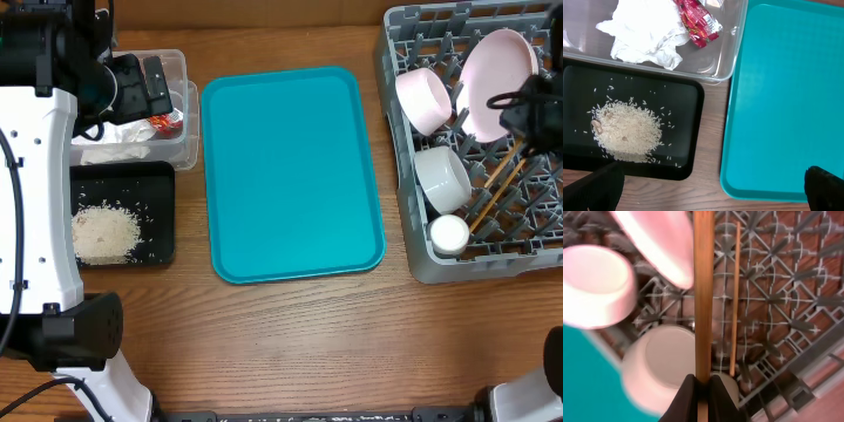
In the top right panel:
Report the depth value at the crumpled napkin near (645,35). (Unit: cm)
33.9 cm
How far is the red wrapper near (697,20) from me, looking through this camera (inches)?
13.3 in
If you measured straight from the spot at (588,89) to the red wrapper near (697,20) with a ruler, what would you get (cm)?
23.9 cm
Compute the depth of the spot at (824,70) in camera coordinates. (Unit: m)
0.387 m
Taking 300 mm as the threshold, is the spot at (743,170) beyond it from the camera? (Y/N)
Y
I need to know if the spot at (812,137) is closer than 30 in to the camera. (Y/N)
Y
